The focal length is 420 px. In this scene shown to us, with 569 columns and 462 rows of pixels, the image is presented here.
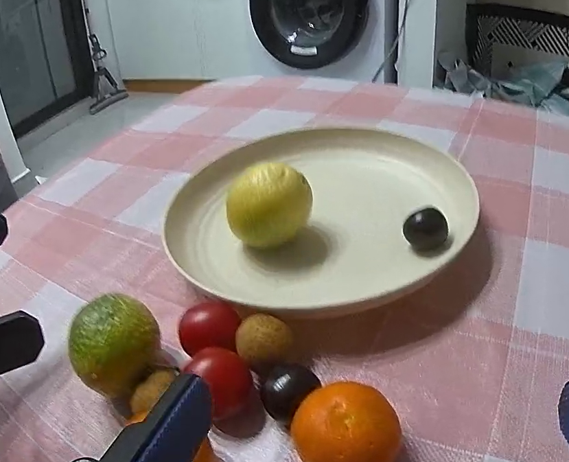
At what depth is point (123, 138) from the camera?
47.5 centimetres

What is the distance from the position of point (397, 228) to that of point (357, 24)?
1.193m

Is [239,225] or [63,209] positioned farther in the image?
[63,209]

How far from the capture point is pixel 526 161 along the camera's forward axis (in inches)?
12.32

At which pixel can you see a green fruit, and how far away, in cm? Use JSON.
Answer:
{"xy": [113, 342], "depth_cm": 16.6}

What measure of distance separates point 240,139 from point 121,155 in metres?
0.139

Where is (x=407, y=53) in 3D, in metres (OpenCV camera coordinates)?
(0.376, -0.595, 1.264)

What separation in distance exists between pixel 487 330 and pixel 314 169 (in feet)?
0.607

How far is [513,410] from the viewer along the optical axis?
0.149m

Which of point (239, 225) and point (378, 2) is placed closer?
point (239, 225)

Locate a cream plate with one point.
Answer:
(366, 284)

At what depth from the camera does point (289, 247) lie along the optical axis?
0.257 meters

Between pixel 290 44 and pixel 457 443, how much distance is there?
4.864 feet

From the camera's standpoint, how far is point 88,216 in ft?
1.120

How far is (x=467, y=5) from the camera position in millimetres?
1362

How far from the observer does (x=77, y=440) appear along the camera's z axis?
17.3cm

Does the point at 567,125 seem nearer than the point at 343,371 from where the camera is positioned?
No

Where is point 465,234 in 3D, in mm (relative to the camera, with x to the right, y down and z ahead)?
(99, 1, 217)

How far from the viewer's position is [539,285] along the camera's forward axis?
0.202 m

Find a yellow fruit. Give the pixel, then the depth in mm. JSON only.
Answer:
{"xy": [270, 202], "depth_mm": 231}

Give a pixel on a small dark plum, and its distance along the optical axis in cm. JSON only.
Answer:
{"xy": [425, 228], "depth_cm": 22.6}
